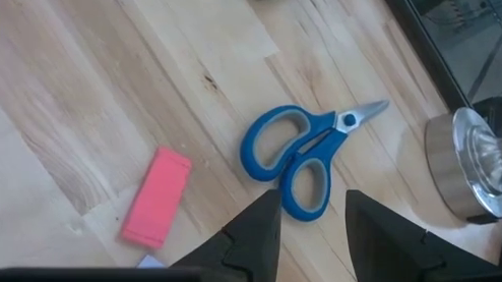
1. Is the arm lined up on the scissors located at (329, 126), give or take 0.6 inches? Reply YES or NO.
NO
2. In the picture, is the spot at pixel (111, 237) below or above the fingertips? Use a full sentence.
In the picture, the spot at pixel (111, 237) is below the fingertips.
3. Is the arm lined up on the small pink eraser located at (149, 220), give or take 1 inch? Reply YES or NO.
NO
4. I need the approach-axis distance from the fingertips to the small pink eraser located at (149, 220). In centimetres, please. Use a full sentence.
The forward offset of the small pink eraser located at (149, 220) from the gripper's fingertips along the approach axis is 3.7 centimetres.
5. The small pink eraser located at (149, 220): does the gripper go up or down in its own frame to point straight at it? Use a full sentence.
To aim directly at the small pink eraser located at (149, 220), the end effector must shift, in its own frame, down.
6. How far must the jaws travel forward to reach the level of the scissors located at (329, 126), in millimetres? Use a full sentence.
The axial distance from the jaws to the scissors located at (329, 126) is 145 millimetres.
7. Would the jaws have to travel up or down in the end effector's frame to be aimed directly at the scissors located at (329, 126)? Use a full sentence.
To aim directly at the scissors located at (329, 126), the end effector must shift, in its own frame, down.
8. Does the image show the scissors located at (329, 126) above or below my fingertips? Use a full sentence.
The scissors located at (329, 126) appears above the fingertips in the image.
